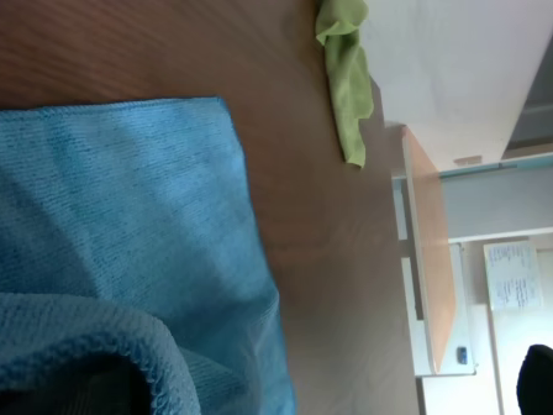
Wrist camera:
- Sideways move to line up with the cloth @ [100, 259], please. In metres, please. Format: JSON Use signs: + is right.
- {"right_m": -0.106}
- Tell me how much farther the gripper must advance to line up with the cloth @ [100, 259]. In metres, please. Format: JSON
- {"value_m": 0.086}
